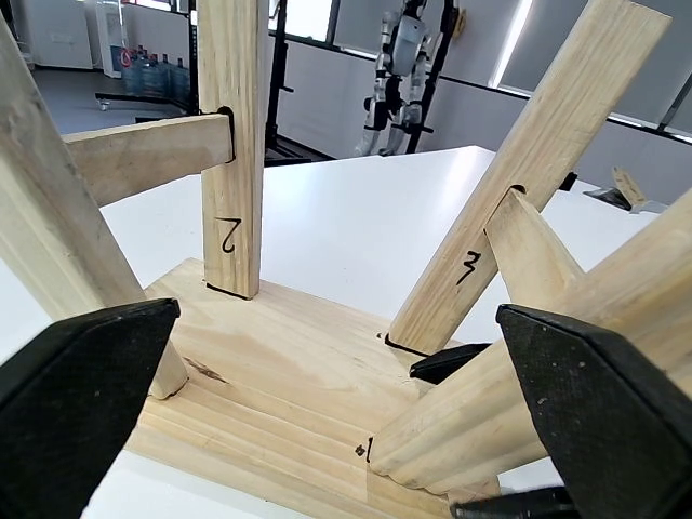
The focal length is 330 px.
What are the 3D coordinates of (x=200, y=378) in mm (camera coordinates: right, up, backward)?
(-81, -54, -184)

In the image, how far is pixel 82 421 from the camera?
6.3 centimetres

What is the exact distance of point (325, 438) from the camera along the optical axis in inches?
6.76

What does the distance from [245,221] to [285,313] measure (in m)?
0.073

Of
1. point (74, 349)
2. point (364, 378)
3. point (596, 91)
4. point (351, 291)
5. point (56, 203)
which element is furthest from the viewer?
point (351, 291)

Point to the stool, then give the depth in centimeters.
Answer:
(293,358), 21.1 centimeters

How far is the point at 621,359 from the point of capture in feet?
0.199

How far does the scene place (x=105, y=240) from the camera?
0.335 feet

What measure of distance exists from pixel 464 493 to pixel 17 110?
0.225 metres

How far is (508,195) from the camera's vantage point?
0.176 metres

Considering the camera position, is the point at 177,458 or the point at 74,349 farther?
the point at 177,458

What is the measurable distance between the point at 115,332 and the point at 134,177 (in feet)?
0.292

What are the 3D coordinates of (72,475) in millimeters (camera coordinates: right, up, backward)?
(-51, -36, -60)

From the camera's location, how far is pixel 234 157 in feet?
0.640

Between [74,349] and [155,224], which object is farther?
[155,224]

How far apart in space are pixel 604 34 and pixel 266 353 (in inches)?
9.19

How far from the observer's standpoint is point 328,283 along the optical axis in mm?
320

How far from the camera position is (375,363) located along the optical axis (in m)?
0.223
